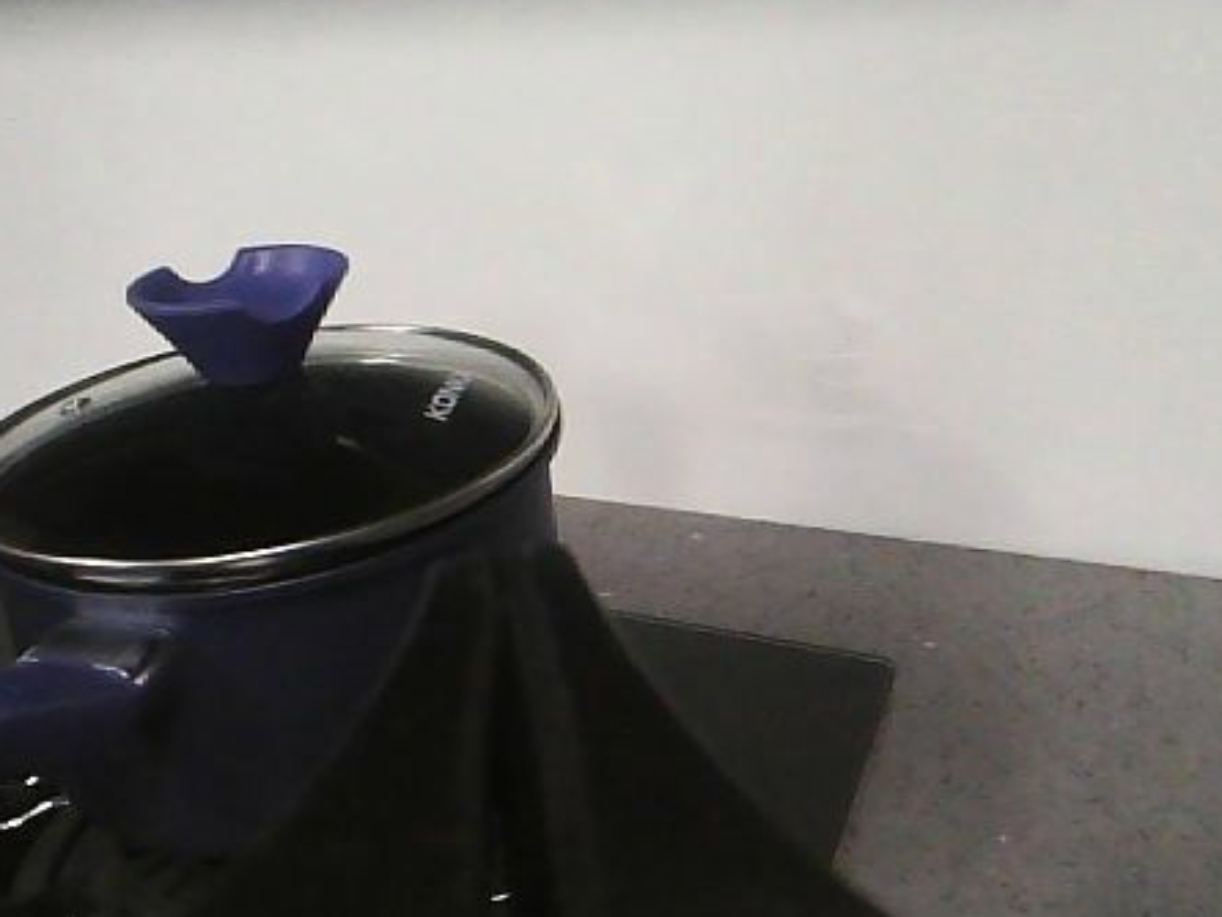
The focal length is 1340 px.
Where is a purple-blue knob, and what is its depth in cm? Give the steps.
Position in the image: (245, 322)
Endpoints: (141, 314), (322, 314)
Size in the image = 322 - 141 = 181 px
True size ≈ 4.8 cm
Depth = focal length * true size / size in the image = 1340 * 4.8 / 181 = 35.5 cm
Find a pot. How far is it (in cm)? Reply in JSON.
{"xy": [204, 591], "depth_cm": 30.5}
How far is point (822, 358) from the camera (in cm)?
57.1
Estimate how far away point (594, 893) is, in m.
0.07
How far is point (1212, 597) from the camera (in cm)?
51.8
